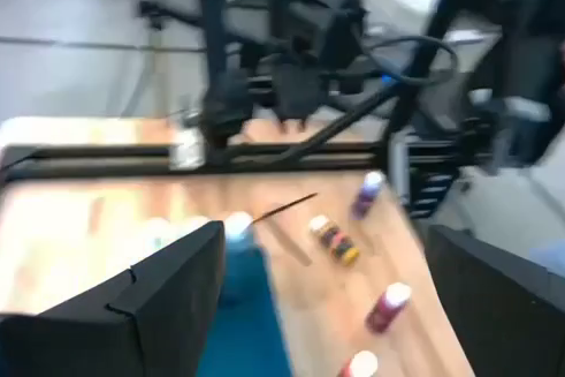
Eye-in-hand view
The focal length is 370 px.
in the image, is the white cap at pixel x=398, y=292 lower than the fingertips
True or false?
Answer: True.
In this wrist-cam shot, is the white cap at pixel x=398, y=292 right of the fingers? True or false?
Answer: True
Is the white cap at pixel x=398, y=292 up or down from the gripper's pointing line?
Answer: In the gripper's own frame, pointing straight at the white cap at pixel x=398, y=292 requires the gripper to move down.
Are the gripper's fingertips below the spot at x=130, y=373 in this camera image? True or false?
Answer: False.
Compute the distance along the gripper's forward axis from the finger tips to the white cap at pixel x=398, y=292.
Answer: To be level with the white cap at pixel x=398, y=292, the gripper must still advance 0.327 meters.
